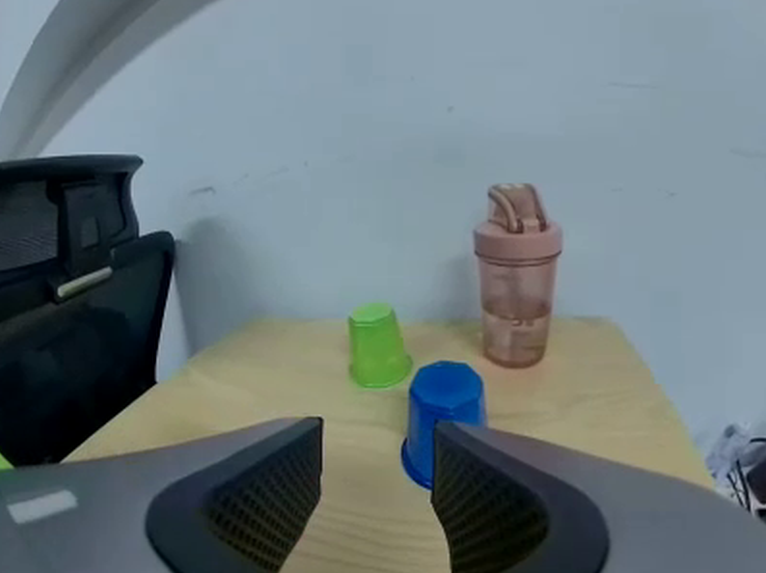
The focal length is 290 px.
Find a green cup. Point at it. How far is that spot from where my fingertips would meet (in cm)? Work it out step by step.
Where the fingertips would meet: at (356, 419), depth ≈ 10.7 cm
Green cup: at (377, 346), depth ≈ 29.1 cm
Ahead = object depth − fingertip depth = 29.1 − 10.7 = 18.4 cm
Right of the fingertips ≈ 1.0 cm
Down from the fingertips ≈ 1.1 cm
Total distance = √(ahead² + right² + down²) = √(18.4² + 1.0² + 1.1²) = 18.5 cm
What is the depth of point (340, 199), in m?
0.426
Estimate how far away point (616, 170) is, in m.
0.303
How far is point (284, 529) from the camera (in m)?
0.070
